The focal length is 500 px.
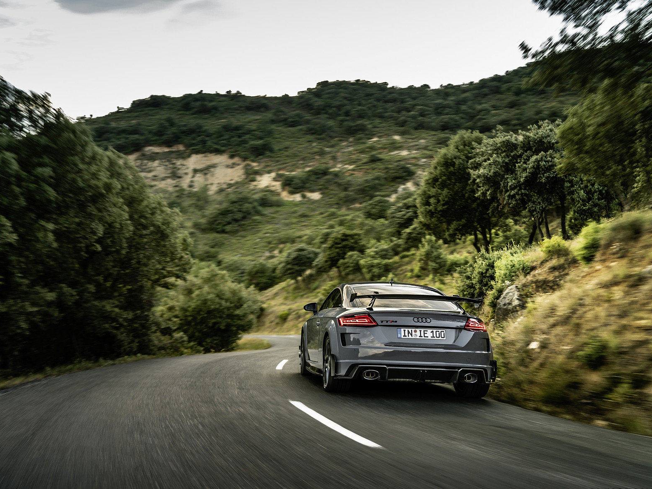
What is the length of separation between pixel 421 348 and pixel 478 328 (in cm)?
81

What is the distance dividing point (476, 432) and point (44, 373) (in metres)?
11.1

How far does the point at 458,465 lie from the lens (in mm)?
3515

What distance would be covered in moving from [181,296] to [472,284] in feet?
66.8

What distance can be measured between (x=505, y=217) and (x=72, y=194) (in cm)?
2392

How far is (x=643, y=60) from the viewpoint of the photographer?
9605mm

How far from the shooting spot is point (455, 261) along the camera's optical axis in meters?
36.1

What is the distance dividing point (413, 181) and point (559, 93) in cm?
6596

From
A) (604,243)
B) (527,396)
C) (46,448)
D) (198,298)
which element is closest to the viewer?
(46,448)

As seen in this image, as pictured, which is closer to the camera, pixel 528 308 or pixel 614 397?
pixel 614 397

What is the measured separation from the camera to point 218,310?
3144 cm

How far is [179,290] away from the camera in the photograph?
31918 millimetres

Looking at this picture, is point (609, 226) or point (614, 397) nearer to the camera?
point (614, 397)

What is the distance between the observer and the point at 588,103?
42.8ft

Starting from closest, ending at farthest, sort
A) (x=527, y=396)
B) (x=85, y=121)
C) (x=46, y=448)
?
(x=46, y=448)
(x=527, y=396)
(x=85, y=121)

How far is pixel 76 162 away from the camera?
14.5 metres

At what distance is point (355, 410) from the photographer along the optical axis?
560cm

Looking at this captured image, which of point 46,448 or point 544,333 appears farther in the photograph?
point 544,333

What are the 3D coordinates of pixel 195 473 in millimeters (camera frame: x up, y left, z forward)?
(-1539, 879, 3369)

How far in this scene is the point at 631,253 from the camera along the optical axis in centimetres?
834

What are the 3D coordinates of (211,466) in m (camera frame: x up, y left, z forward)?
(-1.55, 0.80, 3.51)

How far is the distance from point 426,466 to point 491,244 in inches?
1241

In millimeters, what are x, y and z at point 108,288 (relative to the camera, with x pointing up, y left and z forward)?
(-1715, 8557, 19742)
